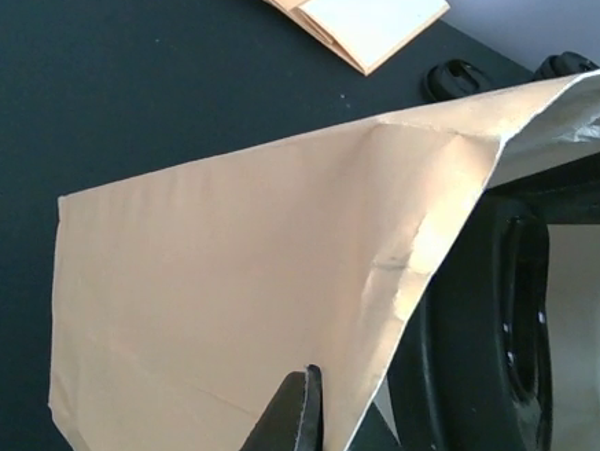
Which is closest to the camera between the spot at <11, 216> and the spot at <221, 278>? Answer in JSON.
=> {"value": "spot at <221, 278>"}
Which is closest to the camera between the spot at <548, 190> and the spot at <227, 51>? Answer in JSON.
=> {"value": "spot at <548, 190>"}
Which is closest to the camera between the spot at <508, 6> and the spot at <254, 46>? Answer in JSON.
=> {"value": "spot at <254, 46>"}
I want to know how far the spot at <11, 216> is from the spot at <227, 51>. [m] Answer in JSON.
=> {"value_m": 0.268}
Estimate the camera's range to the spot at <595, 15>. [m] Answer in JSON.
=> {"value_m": 0.609}
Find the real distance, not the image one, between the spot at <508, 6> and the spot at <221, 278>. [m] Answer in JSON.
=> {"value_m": 0.657}
